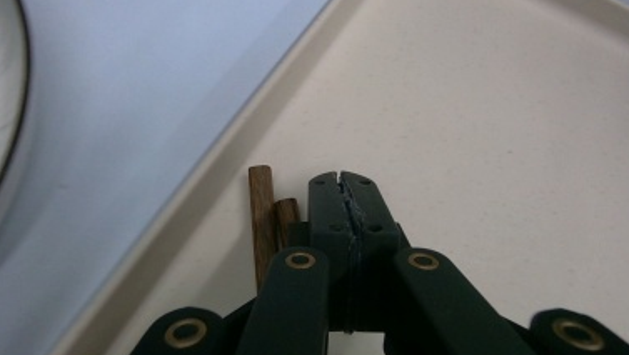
> Between the surface at column 554, row 55 and the surface at column 75, row 229, what's closest to the camera?
the surface at column 75, row 229
> Tell me which of the surface at column 489, row 150 and the surface at column 591, row 32 is more distant from the lens.
the surface at column 591, row 32
> What's the distance from my viewpoint to the surface at column 271, row 194? Give it in m.
0.112 meters
